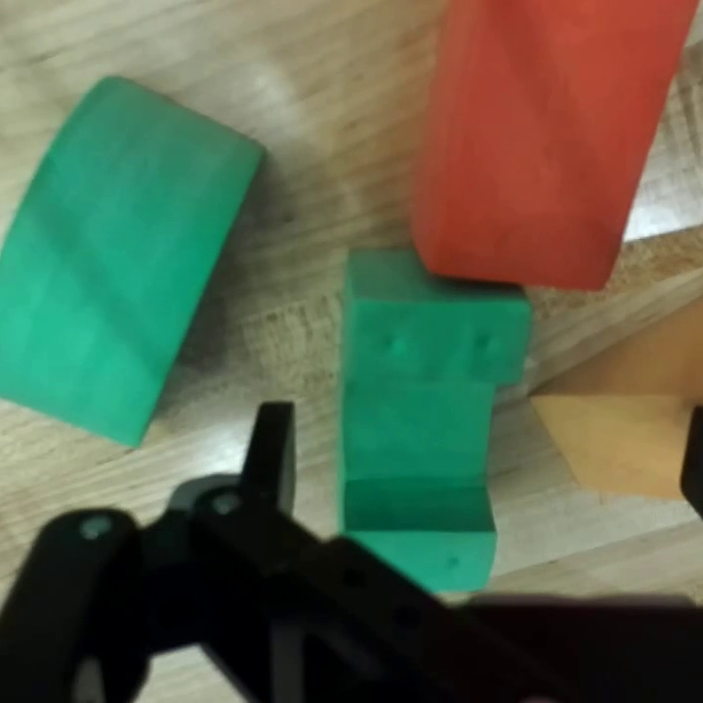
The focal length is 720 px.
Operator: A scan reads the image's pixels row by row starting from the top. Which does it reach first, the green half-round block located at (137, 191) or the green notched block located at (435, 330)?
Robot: the green half-round block
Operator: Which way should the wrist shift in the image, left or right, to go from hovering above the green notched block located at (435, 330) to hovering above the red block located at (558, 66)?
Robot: right
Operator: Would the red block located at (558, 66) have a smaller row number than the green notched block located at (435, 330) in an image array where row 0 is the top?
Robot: yes
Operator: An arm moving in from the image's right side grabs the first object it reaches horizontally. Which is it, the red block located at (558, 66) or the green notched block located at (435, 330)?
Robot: the red block
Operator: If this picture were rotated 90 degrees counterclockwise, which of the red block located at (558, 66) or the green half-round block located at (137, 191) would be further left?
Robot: the red block
